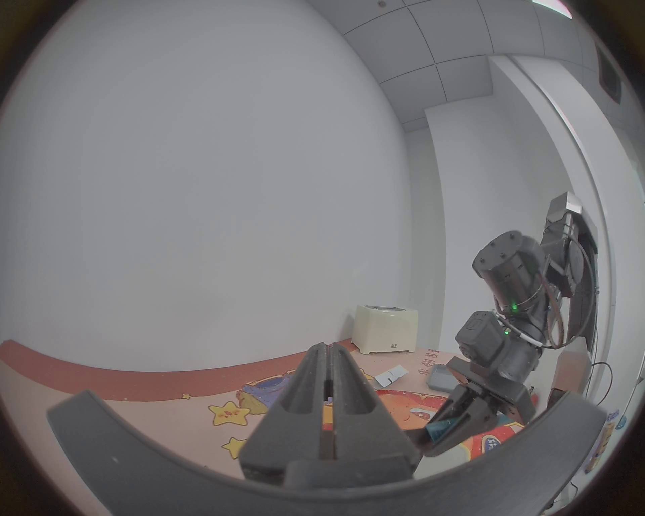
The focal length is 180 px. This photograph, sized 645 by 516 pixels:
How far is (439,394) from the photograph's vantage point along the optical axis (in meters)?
0.28

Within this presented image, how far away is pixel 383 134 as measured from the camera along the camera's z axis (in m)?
1.11

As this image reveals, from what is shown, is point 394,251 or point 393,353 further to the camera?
point 394,251

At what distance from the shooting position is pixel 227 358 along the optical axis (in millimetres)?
333

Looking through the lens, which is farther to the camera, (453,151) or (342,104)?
(453,151)

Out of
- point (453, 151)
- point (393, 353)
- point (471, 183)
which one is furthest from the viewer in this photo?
point (453, 151)

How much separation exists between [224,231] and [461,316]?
1.51 m

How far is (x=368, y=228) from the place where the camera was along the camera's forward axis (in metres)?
0.83

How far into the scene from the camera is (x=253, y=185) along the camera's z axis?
1.271ft

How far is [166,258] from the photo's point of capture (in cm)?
25.2

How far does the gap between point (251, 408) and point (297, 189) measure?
1.747 ft

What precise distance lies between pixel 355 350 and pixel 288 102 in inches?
35.18

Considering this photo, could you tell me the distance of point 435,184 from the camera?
56.63 inches

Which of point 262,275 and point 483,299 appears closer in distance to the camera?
point 262,275

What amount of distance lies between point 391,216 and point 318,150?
712mm

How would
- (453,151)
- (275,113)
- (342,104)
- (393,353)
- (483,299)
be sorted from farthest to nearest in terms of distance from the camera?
(453,151) → (483,299) → (342,104) → (393,353) → (275,113)

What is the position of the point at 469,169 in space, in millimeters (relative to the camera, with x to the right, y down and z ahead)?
(1247, -765, 1120)

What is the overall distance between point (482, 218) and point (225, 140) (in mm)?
1628

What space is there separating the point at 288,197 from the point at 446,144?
1.74 meters

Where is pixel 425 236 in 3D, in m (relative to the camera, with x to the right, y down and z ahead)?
(0.908, -0.200, 1.422)

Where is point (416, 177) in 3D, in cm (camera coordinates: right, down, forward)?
(94.9, -83.8, 157.9)

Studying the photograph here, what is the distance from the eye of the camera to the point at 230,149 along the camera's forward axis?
0.34m

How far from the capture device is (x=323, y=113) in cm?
58.7
